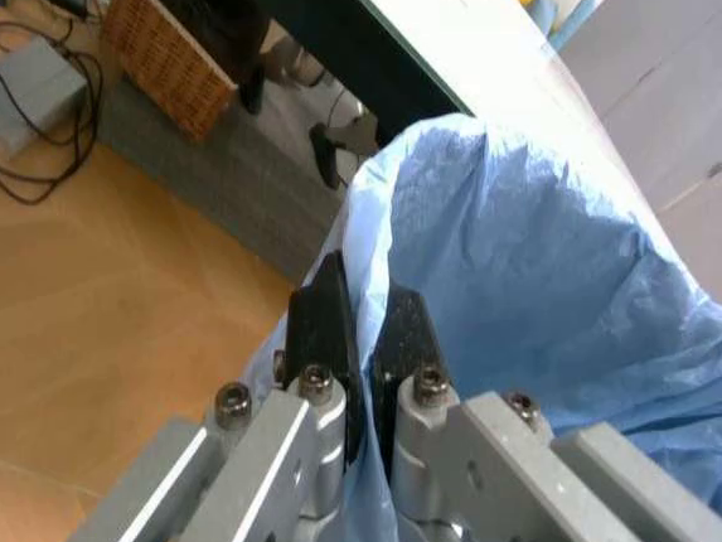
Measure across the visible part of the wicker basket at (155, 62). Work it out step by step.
True size ≈ 16.7 cm
Edge pixels: (135, 81), (187, 33)
Apparent size = √((187 − 135)² + (81 − 33)²) = 71 px
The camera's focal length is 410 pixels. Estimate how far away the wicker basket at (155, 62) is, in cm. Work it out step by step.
Depth = focal length × true size ÷ apparent size = 410 × 16.7 ÷ 71 = 96.4 cm
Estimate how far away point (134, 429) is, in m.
0.773
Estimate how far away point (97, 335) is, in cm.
80.1
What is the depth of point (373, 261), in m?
0.102
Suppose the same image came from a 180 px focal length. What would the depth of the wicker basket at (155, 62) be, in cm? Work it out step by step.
Depth = focal length × true size ÷ apparent size = 180 × 16.7 ÷ 71 = 42.3 cm
